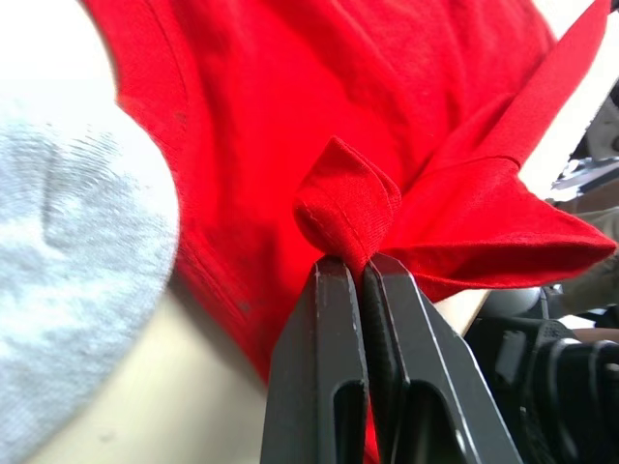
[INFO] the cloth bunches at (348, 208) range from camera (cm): 8.8
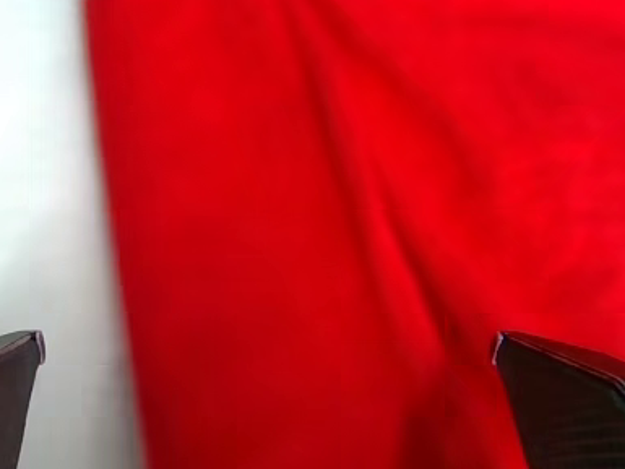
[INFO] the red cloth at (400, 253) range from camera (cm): 12.4
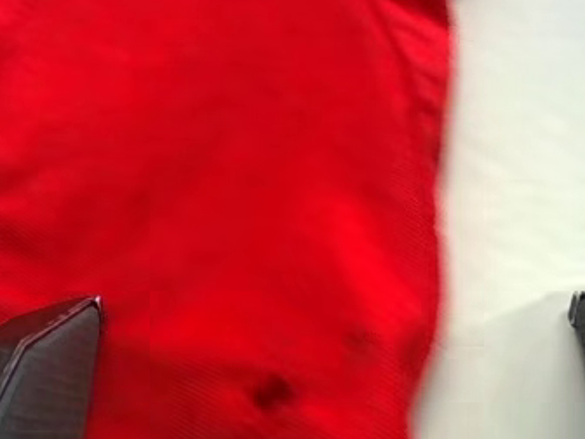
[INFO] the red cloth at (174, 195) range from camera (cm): 10.6
